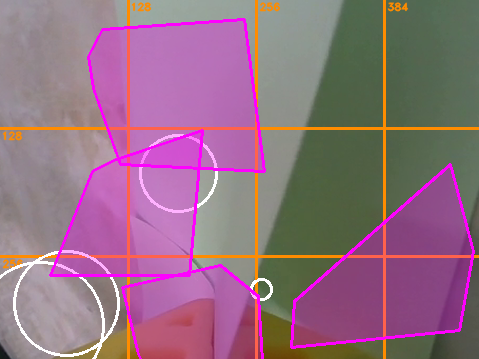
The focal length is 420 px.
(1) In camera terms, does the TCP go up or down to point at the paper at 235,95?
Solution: Up.
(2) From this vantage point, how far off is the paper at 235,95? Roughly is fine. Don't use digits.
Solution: Ninety-two millimetres.
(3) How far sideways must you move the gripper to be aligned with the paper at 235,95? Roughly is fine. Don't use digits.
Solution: Right: four millimetres.
